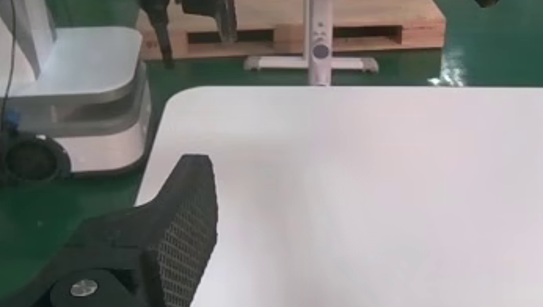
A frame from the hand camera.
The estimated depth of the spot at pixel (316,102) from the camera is 0.915 metres.
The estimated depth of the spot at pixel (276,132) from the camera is 0.866 metres.
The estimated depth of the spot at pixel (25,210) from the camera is 1.983 metres.
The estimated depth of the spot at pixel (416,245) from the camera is 0.669 metres.
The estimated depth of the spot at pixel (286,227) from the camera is 0.714 metres.
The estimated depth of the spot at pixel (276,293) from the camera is 0.641 metres.
